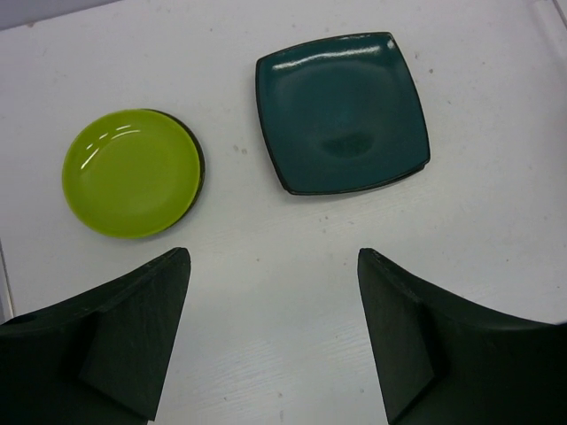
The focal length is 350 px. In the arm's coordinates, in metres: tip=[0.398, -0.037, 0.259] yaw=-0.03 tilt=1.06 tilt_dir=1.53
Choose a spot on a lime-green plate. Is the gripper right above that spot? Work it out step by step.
Lime-green plate: pixel (131, 173)
Where the gripper would land: (277, 269)
Error right in the image: about -0.168 m
Error up in the image: about 0.110 m
Image right, in the arm's axes = (cos(yaw), sin(yaw)) = (cos(-0.03), sin(-0.03)) = (1.000, -0.030)
Image up, in the arm's axes = (-sin(yaw), cos(yaw)) = (0.030, 1.000)
Move = error right * image right + error up * image up = -0.168 * (1.000, -0.030) + 0.110 * (0.030, 1.000) = (-0.165, 0.115) m
Target = tip + move = (0.398, -0.037) + (-0.165, 0.115) = (0.233, 0.078) m
Distance to move = sqrt((-0.165)^2 + 0.115^2) = 0.201 m
Lined up (within 0.02 m)? 0.201 >= 0.02, so no
